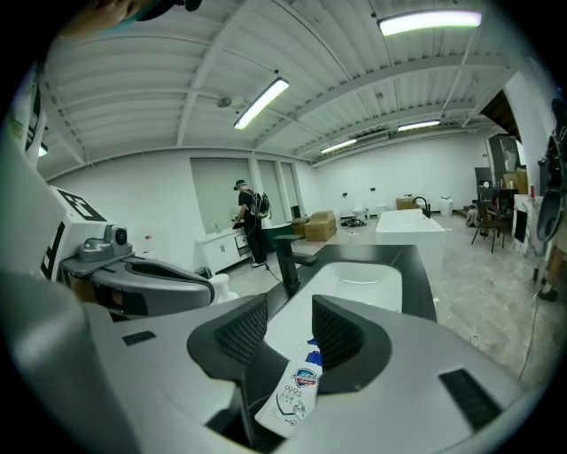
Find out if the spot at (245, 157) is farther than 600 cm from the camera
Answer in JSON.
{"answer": false}
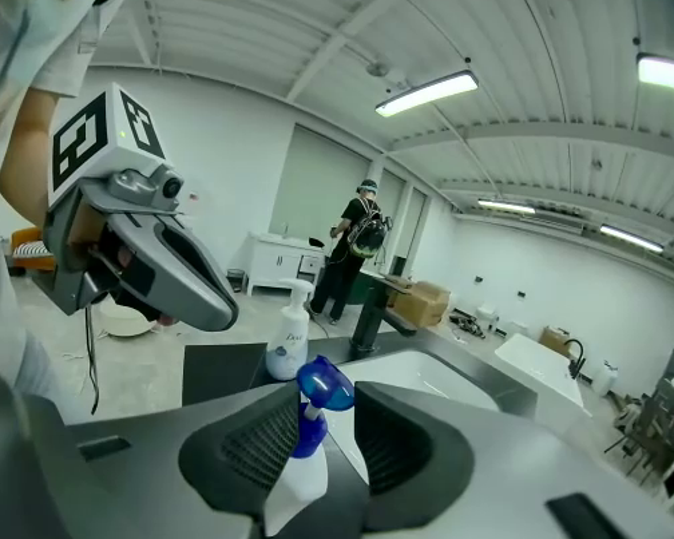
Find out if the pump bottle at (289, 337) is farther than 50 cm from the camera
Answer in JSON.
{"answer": false}
